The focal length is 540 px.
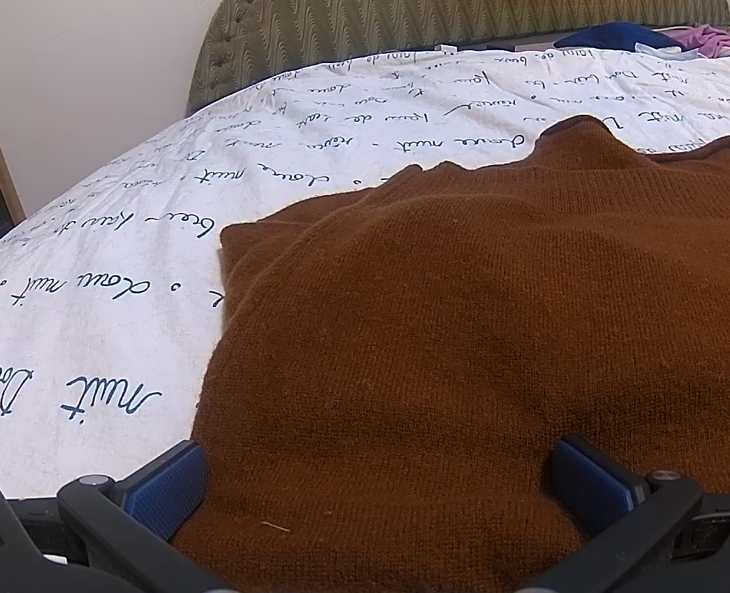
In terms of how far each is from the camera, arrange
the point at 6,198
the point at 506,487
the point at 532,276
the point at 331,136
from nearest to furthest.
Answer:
the point at 506,487 → the point at 532,276 → the point at 331,136 → the point at 6,198

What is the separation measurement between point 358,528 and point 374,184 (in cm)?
23.7

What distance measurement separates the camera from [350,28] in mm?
1102

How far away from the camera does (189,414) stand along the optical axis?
17.0 cm

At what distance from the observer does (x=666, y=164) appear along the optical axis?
0.984ft

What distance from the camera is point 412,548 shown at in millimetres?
113

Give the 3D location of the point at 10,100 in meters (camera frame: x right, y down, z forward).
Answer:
(-0.734, -0.410, 0.881)

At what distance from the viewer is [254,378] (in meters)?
0.16

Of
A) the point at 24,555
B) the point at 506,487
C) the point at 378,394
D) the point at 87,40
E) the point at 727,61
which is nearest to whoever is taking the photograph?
the point at 24,555

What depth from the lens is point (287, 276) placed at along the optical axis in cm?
19.3

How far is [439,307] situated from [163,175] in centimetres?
28.2

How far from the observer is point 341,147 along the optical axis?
0.38 metres

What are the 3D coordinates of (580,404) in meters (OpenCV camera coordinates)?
(0.061, 0.030, 0.141)

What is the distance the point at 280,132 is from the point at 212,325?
0.894 ft

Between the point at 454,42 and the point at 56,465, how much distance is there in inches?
51.57

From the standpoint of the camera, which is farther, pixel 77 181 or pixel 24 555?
pixel 77 181

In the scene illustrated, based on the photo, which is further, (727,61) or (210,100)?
(210,100)

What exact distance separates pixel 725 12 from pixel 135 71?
218.6 centimetres

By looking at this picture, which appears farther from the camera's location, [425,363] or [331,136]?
[331,136]

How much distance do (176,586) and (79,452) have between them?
0.12 meters

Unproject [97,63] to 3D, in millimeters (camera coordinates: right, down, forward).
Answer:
(-554, -485, 940)

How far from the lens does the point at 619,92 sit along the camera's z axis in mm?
452

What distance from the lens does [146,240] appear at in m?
0.28
